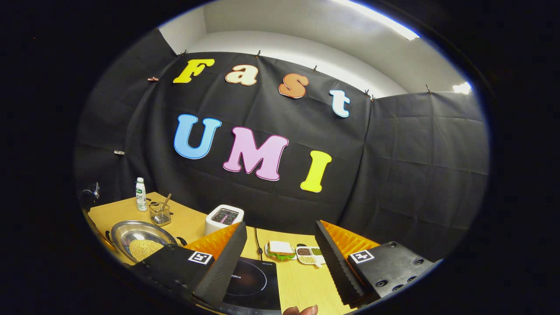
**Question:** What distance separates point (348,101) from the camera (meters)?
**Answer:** It's 1.055 m away.

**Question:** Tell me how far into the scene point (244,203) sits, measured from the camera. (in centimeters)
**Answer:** Depth: 87.9 cm.

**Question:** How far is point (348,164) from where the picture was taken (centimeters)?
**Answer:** That's 102.2 cm.

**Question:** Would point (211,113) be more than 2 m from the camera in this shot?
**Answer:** No.

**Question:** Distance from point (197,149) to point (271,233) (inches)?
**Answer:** Straight line: 29.4 in.

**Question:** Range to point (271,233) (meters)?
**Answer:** About 0.698 m from the camera.

